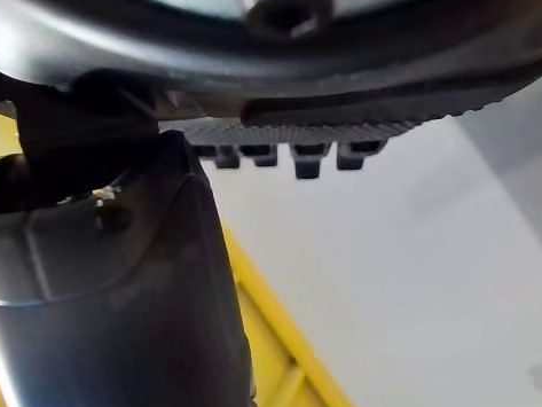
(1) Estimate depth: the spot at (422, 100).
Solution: Roughly 67 millimeters from the viewpoint.
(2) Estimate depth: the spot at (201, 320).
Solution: Roughly 60 millimeters from the viewpoint.
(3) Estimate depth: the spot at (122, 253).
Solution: Roughly 51 millimeters from the viewpoint.
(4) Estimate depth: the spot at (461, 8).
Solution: Roughly 50 millimeters from the viewpoint.
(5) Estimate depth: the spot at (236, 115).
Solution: Roughly 67 millimeters from the viewpoint.
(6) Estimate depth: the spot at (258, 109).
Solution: Roughly 66 millimeters from the viewpoint.
